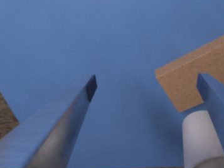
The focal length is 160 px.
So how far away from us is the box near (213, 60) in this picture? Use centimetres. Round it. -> 17 cm
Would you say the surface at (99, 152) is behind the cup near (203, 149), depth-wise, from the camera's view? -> yes
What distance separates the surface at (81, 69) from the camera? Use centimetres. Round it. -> 24 cm
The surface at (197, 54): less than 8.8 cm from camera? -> no
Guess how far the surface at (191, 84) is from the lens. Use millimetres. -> 192 mm
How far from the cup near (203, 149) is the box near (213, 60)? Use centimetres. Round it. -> 11 cm
